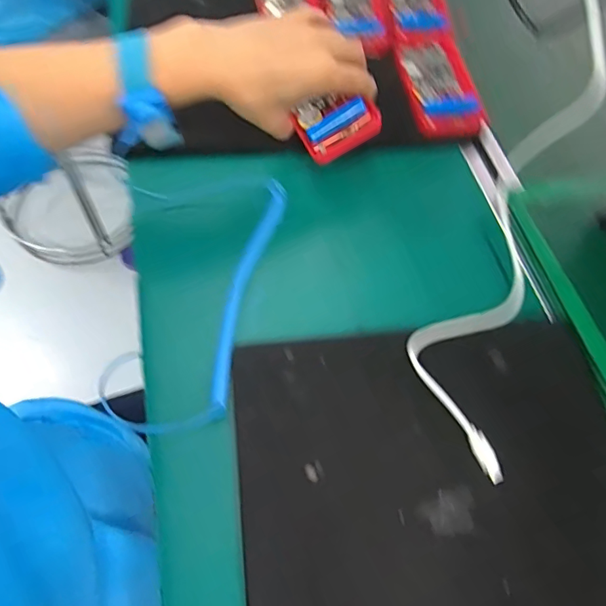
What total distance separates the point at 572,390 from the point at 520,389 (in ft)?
0.113

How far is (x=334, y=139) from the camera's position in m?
0.392

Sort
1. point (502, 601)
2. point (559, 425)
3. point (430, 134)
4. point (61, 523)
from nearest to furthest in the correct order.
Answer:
point (61, 523) → point (502, 601) → point (559, 425) → point (430, 134)

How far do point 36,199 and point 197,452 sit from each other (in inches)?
46.11

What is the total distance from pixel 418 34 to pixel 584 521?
1.525 feet

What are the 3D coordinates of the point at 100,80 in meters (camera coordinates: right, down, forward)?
(-0.126, -0.139, 0.299)

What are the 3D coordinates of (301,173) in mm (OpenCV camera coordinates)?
(-1, -116, 429)

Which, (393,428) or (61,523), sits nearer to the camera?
(61,523)

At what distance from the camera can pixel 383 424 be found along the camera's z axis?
0.309m

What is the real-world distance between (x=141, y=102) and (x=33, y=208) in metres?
1.107

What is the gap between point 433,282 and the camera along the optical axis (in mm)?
455

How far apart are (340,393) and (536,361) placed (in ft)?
0.485

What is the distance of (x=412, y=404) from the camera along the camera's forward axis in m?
0.314

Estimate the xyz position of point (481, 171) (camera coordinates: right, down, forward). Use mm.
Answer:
(169, -125, 454)

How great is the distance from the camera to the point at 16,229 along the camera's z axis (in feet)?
4.066

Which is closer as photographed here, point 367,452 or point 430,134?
point 367,452

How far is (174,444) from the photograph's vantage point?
0.307 m

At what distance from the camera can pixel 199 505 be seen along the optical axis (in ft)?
0.957

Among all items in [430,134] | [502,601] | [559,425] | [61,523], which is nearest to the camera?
[61,523]

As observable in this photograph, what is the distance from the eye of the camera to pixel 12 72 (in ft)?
0.947

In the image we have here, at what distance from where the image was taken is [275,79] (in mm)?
329

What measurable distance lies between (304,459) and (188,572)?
0.299 ft
